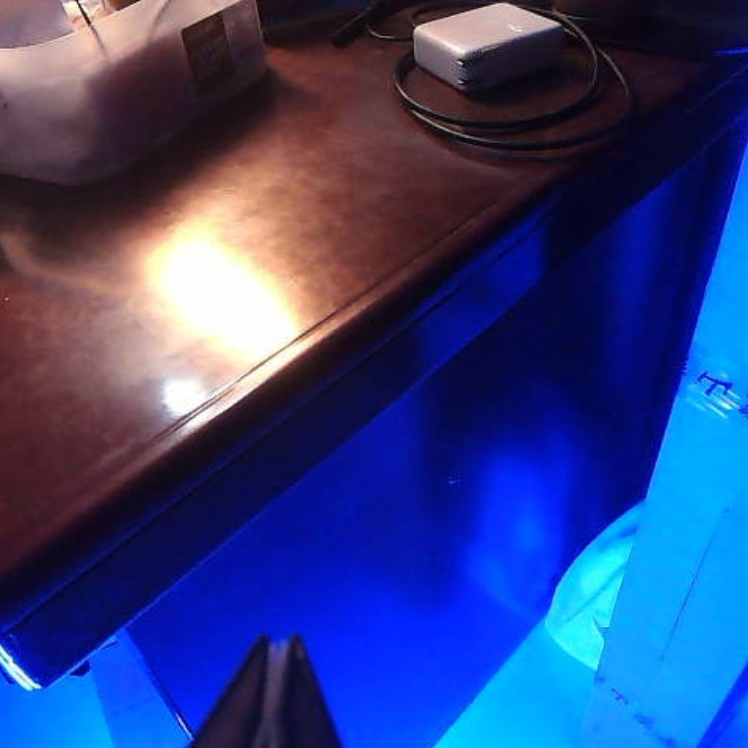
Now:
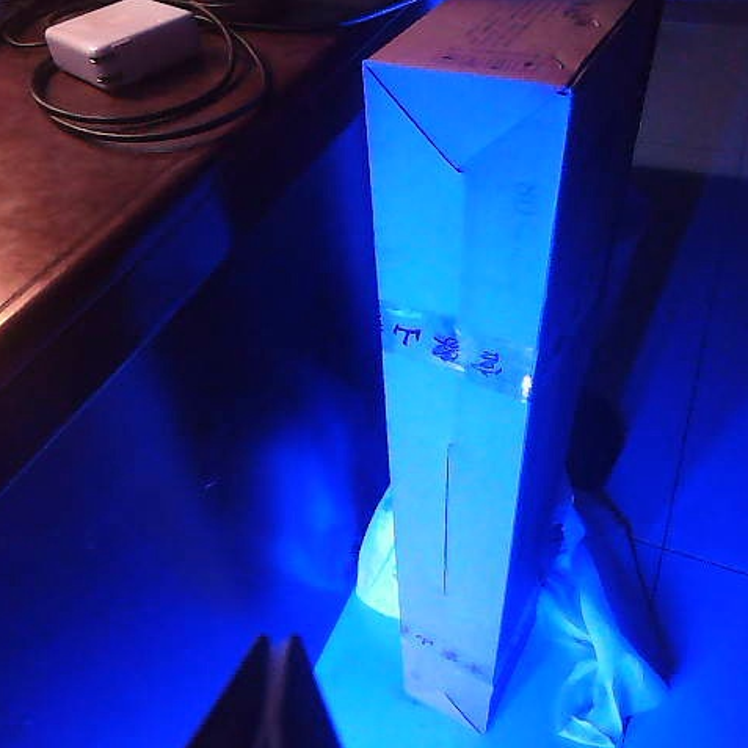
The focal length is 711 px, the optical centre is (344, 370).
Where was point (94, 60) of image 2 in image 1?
[462, 62]
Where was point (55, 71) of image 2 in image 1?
[414, 67]
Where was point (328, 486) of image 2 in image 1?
[549, 511]
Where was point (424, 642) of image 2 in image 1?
[618, 698]
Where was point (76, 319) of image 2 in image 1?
[427, 310]
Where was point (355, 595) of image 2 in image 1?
[542, 626]
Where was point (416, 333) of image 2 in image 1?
[726, 385]
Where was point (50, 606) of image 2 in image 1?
[309, 555]
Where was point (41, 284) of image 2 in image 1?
[405, 272]
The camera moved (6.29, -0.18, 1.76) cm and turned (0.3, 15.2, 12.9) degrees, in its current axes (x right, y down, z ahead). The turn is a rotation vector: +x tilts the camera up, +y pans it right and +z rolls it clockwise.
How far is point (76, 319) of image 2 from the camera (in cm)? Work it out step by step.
Match in image 1: (427, 310)
Lens distortion: small
Corrected for the turn = (427, 310) rotated by (-0.3, -15.2, -12.9) degrees = (224, 318)
Disparity in x = 224 - 76 = 148 px
Pixels from centre = 224 - 344 = -120 px
Depth = (focal length * move right - pixels from centre * move ahead) / disparity = (711 * 6.29 - (-120) * 1.76) / 148 = (4472.19 - (-211.2)) / 148 = 4683.39 / 148 = 31.6 cm
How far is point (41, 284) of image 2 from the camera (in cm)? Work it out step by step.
Match in image 1: (405, 272)
Lens distortion: small
Corrected for the turn = (405, 272) rotated by (-0.3, -15.2, -12.9) degrees = (193, 284)
Disparity in x = 193 - 41 = 152 px
Pixels from centre = 193 - 344 = -151 px
Depth = (focal length * move right - pixels from centre * move ahead) / disparity = (711 * 6.29 - (-151) * 1.76) / 152 = (4472.19 - (-265.76)) / 152 = 4737.95 / 152 = 31.2 cm
